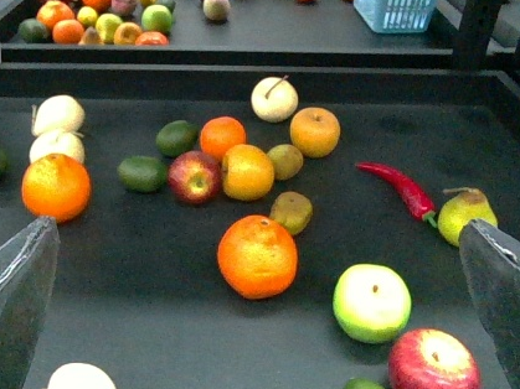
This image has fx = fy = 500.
If a bug swapped left and right in a detector, which object would it wrongly call the right one, the green apple at (371,302) or the yellow round fruit at (246,170)?
the yellow round fruit
Gust hitting the red chilli at (397,187) on its outward-facing side: would it move left or right in the photo?
left
Which way do you tap the red apple at (433,371), left or right in this view, to open the gap between it and the yellow round fruit at (246,170)?
right
If I push the red chilli at (397,187) from its left side, will it move away from the centre or toward the centre of the photo?
away from the centre
Would nudging the camera rightward bring the red apple at (433,371) closer to the middle of the view?
yes
Would a stick that only spans the distance from the camera to the red apple at (433,371) be long enough to touch the yellow round fruit at (246,170) from the camera?
no
